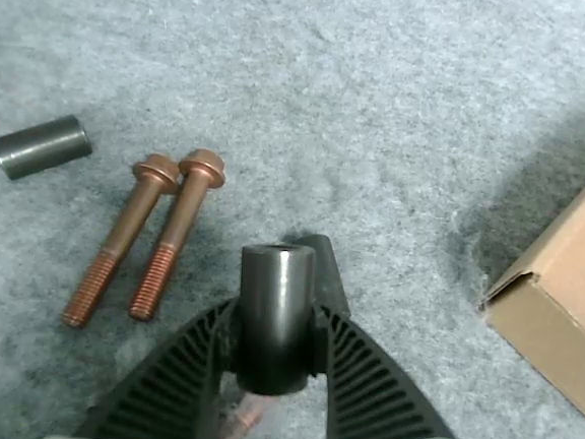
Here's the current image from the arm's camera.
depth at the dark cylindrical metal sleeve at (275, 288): 11 centimeters
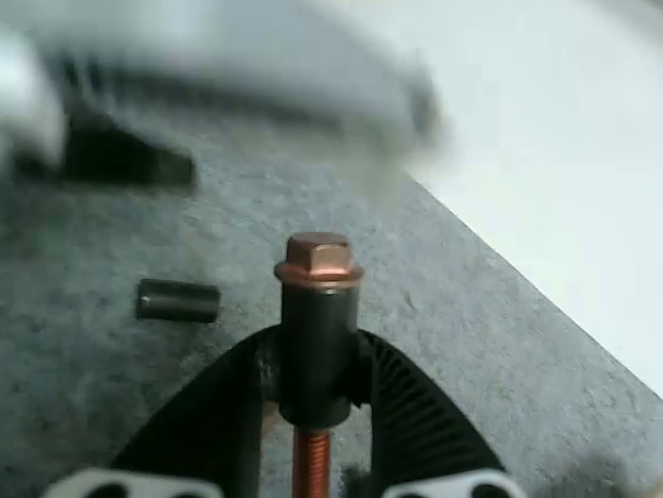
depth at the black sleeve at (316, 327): 11 centimeters
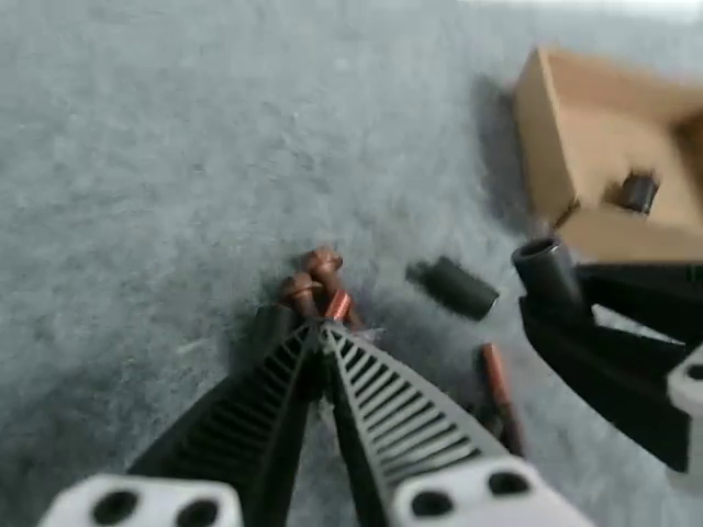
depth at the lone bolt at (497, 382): 21 centimeters
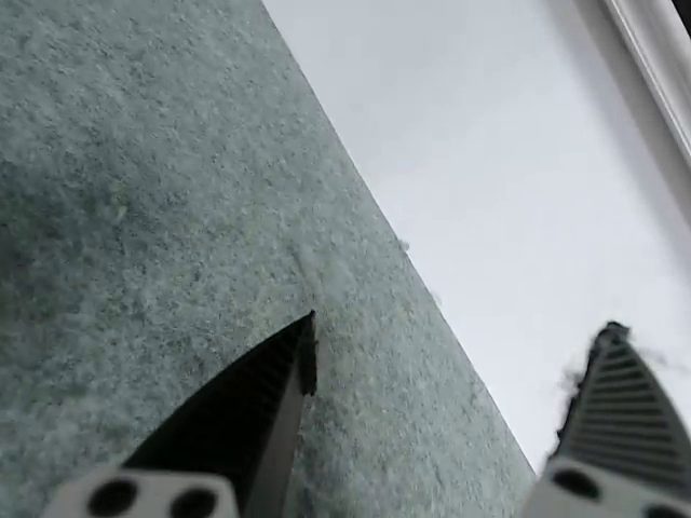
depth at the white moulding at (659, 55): 33 centimeters
